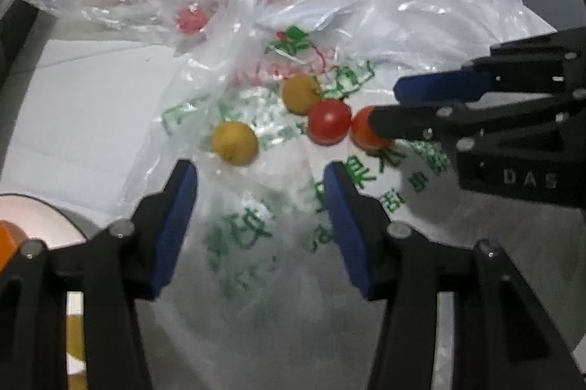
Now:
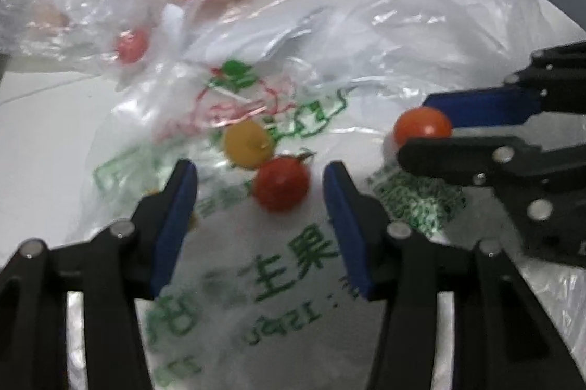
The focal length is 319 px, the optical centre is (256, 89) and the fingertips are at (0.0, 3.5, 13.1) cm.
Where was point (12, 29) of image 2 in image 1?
out of view
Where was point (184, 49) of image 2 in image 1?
[258, 14]
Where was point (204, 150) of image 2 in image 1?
[265, 98]
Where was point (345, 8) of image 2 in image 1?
out of view
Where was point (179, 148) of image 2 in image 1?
[244, 95]
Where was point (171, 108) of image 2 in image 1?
[241, 61]
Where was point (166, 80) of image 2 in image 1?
[240, 37]
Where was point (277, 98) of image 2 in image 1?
[324, 61]
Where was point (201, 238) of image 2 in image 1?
[262, 166]
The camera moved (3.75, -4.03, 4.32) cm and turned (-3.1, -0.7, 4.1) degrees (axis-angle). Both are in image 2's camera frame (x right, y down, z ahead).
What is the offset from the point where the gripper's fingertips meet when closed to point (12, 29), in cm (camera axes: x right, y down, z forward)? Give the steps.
Match in image 1: out of view, so can't triangulate
Estimated depth ≈ 22.7 cm
Right of the camera ≈ -22.6 cm
Down from the camera ≈ -5.5 cm
Offset = (right, down, depth) - fingertips = (-22.6, -5.5, 22.7) - (0.0, 3.5, 13.1) = (-22.6, -9.0, 9.6) cm
If I closed now, would that point be between the fingertips? no
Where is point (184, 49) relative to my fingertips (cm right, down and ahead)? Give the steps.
Match in image 1: (258, 14)
Lens distortion: small
Without the rotation = (258, 14) rotated by (3.1, 0.7, -4.1) degrees = (256, -5)
Shift in x = 256 - 184 = 72 px
Pixels from centre = 256 - 256 = 0 px
Depth = (focal length × move right - pixels from centre × move ahead) / shift = (319 × 3.75 - 0 × 4.32) / 72 = (1196.25 - 0) / 72 = 1196.25 / 72 = 16.6 cm
Right of the camera = (x - centre x) × depth / focal length = (184 - 256) × 16.6 / 319 = -3.7 cm
Down from the camera = (y - centre y) × depth / focal length = (49 - 89) × 16.6 / 319 = -2.1 cm
Offset = (right, down, depth) - fingertips = (-3.7, -2.1, 16.6) - (0.0, 3.5, 13.1) = (-3.7, -5.6, 3.5) cm
If I closed now, would that point be between the fingertips? no
